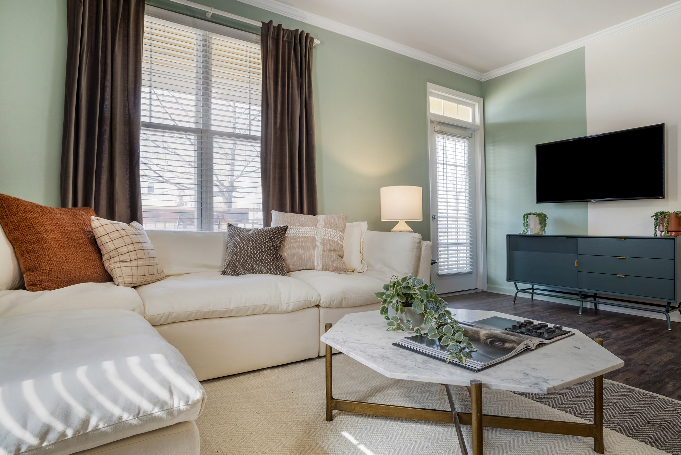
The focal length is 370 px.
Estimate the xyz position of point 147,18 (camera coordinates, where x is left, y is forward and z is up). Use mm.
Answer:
(1412, 2729, 1528)

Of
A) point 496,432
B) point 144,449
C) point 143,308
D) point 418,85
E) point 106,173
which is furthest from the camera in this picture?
point 418,85

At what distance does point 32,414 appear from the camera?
0.74 meters

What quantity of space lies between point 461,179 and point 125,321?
13.3 ft

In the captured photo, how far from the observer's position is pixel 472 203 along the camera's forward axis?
15.3ft

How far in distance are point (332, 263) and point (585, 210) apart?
2779 mm

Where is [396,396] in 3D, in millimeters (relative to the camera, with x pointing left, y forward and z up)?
(-255, 1709, -773)

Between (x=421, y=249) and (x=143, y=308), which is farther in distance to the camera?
(x=421, y=249)

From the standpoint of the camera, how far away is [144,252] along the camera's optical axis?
6.86 feet

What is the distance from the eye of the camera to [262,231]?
99.7 inches

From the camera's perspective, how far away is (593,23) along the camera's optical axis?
3.51 metres

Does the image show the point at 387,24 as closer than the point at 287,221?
No

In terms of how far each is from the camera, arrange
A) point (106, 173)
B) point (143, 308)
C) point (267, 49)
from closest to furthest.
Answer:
1. point (143, 308)
2. point (106, 173)
3. point (267, 49)

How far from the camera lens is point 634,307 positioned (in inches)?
129

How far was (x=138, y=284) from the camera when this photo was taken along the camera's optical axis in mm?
2023

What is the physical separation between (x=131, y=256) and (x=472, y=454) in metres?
1.85

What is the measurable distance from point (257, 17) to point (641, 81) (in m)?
3.48

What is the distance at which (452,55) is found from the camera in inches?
166

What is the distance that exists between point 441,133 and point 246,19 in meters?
2.47

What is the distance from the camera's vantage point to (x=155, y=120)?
109 inches

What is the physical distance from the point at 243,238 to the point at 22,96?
1.59 metres

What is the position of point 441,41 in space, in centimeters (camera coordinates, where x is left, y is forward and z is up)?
(-105, 389, 194)

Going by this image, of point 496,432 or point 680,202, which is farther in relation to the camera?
point 680,202
